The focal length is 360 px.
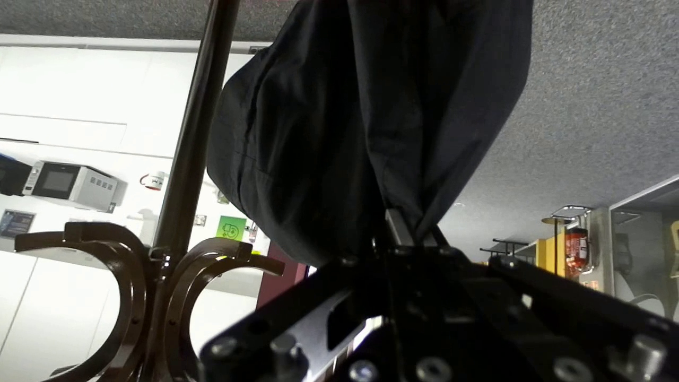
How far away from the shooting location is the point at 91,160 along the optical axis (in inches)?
91.98

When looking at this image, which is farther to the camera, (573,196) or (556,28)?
(573,196)

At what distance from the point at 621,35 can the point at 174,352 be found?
233.0 cm

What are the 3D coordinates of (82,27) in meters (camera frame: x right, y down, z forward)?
(-1.718, -1.112, 2.481)

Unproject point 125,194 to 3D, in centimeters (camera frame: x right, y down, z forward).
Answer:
(-156.2, 3.3, 271.9)

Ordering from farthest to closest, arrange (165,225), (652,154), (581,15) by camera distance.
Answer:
(652,154)
(581,15)
(165,225)

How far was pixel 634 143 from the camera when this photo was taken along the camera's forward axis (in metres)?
2.734

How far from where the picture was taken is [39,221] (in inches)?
110.32

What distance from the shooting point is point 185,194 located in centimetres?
43.6

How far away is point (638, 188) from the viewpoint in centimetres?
349.6

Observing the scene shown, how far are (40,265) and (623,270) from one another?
5313 mm

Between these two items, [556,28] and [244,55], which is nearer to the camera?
[556,28]

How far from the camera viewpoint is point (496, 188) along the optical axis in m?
4.129

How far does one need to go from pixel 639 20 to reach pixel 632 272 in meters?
3.285

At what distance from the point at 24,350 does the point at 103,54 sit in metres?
1.914

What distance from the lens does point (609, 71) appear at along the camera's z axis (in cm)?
206.0

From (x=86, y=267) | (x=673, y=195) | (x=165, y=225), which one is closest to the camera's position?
(x=165, y=225)

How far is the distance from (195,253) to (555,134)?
121.70 inches

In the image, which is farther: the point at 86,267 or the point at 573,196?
the point at 573,196

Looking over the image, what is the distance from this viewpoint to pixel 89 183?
2441 mm

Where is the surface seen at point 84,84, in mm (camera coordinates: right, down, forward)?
(-1636, -698, 2381)

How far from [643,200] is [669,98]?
199.9 centimetres

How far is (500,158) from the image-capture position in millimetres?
3378
